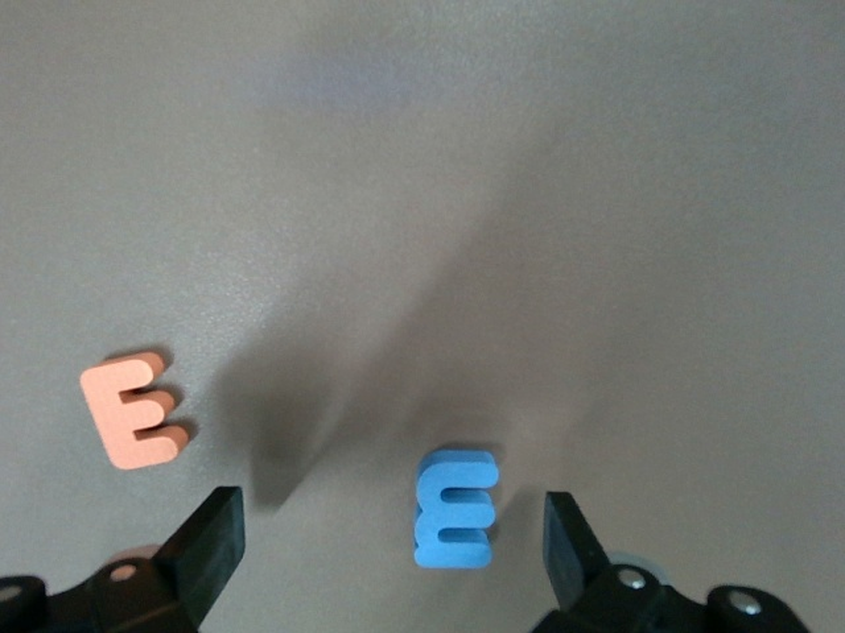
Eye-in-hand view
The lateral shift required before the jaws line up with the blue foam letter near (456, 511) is 0.019 m to the right.
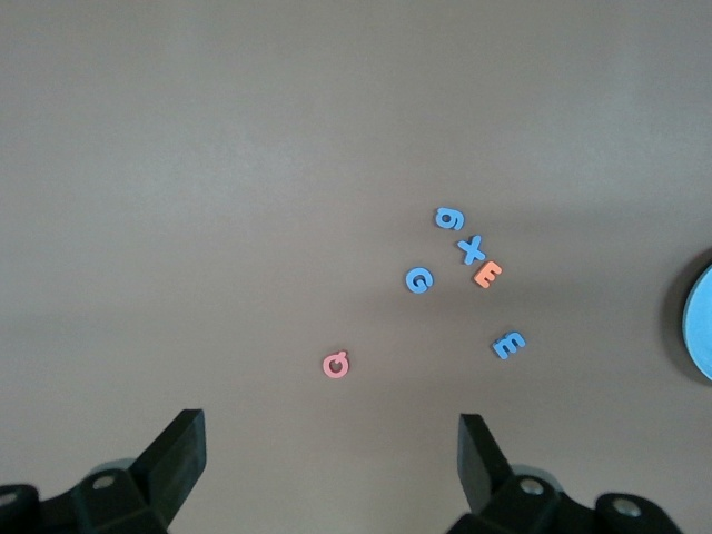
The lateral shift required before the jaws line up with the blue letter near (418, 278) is 0.085 m to the right.
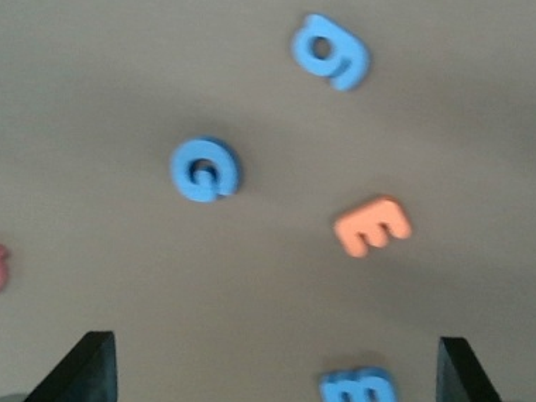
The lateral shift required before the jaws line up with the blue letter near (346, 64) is 0.025 m to the right.
